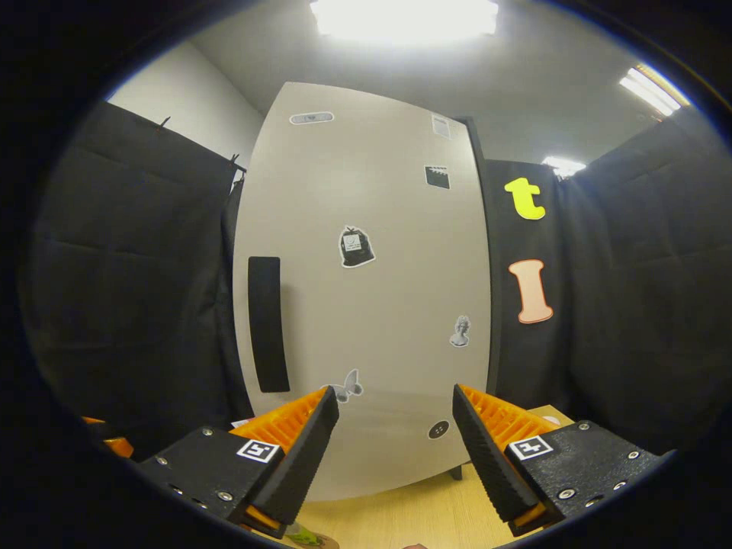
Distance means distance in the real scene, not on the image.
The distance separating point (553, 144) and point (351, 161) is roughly 219.8 centimeters.
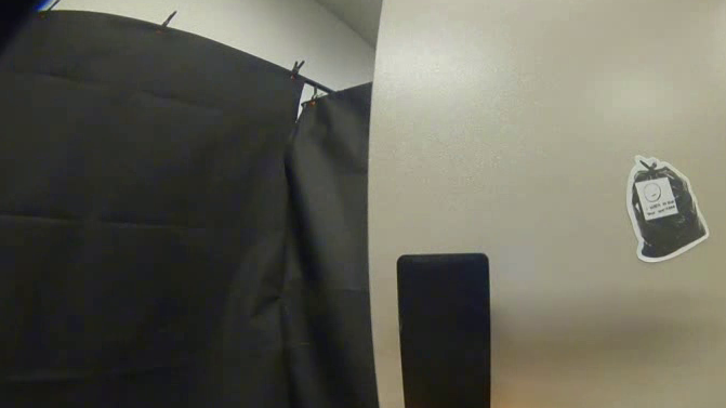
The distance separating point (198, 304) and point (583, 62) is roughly 69.4 centimeters.
